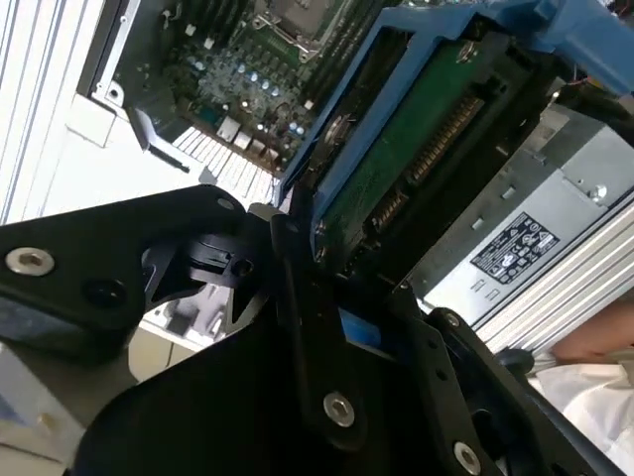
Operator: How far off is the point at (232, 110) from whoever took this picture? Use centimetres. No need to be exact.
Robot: ~43 centimeters
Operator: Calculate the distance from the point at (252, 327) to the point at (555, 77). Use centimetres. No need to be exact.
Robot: ~8 centimeters
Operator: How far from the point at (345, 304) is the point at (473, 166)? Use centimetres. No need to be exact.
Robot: ~5 centimeters
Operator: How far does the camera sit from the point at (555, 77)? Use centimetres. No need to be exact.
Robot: ~9 centimeters
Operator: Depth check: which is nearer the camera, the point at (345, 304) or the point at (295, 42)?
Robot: the point at (345, 304)
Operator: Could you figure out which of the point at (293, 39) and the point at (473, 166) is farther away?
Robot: the point at (293, 39)
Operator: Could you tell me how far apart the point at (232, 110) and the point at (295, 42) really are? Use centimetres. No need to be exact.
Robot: ~10 centimeters
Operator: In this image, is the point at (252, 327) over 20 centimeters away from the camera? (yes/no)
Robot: no
